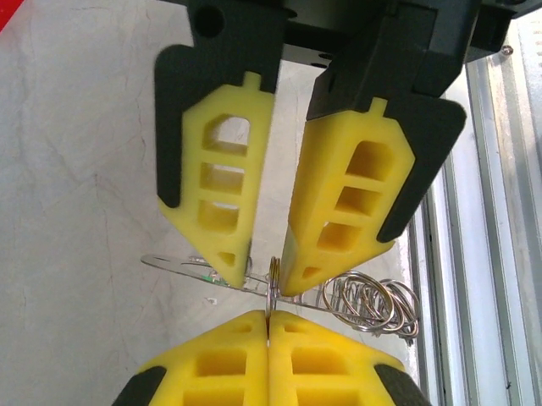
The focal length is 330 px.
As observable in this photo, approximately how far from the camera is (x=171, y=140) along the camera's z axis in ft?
0.250

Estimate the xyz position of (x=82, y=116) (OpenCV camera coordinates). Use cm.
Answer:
(-18.0, -8.6, 32.3)

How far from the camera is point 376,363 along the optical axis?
6.3 cm

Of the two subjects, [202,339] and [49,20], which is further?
[49,20]

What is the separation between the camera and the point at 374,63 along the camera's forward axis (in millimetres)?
66

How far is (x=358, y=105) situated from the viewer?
71 mm

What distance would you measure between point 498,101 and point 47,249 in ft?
1.388

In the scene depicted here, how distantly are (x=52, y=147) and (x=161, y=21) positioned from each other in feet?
0.547

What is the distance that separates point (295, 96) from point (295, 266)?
9.55 inches

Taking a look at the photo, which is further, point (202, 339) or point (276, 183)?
point (276, 183)

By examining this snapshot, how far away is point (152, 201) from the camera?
299 millimetres

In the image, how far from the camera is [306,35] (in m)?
0.101

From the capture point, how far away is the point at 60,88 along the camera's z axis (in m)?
0.331

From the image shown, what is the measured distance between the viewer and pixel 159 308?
279 millimetres

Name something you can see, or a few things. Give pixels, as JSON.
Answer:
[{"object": "thin metal keyring", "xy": [273, 283]}]

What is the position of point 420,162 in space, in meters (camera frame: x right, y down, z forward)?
(0.036, -0.010, 0.078)

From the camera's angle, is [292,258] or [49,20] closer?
[292,258]

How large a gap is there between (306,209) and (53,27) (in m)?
0.394
